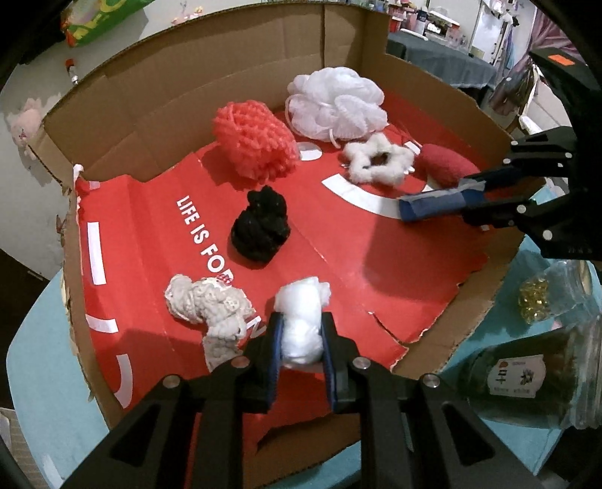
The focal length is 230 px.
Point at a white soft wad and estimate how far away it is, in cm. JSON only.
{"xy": [303, 324], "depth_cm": 10.7}
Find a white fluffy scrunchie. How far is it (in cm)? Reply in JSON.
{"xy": [376, 160], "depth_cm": 18.4}
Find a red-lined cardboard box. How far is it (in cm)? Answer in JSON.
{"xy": [158, 113], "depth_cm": 14.3}
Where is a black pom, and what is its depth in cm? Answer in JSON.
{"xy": [262, 228], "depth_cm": 13.1}
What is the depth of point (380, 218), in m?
0.165
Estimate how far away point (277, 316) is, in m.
0.111
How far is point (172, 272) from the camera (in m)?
0.147
